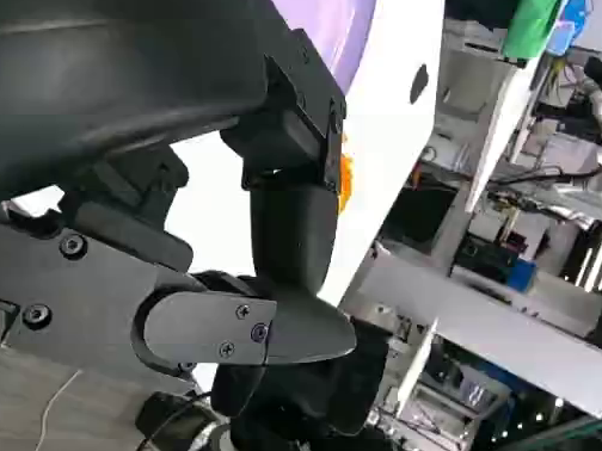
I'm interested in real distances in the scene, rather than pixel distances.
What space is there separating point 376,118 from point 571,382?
9.117 ft

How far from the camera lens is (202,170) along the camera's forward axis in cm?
32.3

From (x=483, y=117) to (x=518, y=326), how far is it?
201.2cm

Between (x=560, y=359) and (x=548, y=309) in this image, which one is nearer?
(x=560, y=359)

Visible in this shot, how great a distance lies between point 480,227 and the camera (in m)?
4.682

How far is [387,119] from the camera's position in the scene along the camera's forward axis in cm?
64.4

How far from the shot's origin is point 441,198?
2607 mm

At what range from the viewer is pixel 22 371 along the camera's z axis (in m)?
1.116

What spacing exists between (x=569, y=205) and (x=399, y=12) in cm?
216.6

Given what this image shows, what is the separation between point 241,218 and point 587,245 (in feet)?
16.164

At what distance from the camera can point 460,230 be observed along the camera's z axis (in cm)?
465.1

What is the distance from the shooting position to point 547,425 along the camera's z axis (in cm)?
407.6

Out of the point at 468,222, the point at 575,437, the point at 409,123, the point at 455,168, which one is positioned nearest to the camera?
the point at 409,123

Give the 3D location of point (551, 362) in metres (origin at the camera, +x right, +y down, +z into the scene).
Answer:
(1.451, 0.799, 2.785)

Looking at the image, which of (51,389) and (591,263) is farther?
(591,263)

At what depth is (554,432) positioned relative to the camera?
3.954 m

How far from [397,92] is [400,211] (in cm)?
209.2

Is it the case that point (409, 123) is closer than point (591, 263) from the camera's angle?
Yes

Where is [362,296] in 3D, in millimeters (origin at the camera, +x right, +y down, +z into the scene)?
(413, 484, 3218)

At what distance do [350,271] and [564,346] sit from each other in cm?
254.2

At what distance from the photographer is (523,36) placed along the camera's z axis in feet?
3.077

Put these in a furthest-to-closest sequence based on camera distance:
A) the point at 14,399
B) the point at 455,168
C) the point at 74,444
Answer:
the point at 455,168 > the point at 74,444 > the point at 14,399

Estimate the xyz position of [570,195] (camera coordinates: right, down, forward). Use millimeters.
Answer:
(1279, -145, 2297)
